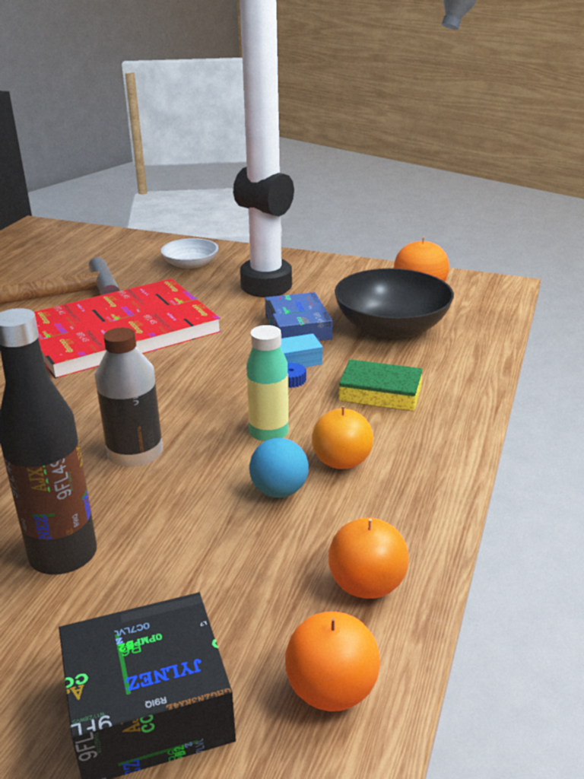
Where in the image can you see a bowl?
(393,301)

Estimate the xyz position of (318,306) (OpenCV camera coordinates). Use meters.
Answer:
(0.035, -0.109, 1.081)

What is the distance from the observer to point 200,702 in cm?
53.0

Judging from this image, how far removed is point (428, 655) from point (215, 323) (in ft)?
1.89

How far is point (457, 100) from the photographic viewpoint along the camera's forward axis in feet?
13.45

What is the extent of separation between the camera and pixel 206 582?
69.2 centimetres

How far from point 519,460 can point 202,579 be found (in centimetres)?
157.8

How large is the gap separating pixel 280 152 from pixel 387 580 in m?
4.27

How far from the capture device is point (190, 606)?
59.8 cm

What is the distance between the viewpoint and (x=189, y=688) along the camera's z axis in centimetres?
53.7

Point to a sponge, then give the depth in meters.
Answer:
(380, 385), 0.914 meters

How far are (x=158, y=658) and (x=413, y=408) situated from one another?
45.0cm

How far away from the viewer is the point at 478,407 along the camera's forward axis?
0.92m

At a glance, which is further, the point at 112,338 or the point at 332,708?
the point at 112,338

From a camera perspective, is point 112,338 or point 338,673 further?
point 112,338

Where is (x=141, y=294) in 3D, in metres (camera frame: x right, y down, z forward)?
(-0.209, -0.132, 1.139)

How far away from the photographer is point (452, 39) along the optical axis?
3.99 metres

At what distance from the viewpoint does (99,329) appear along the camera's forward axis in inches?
41.39

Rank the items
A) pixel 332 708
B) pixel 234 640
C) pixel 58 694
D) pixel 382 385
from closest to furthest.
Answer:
pixel 332 708 < pixel 58 694 < pixel 234 640 < pixel 382 385
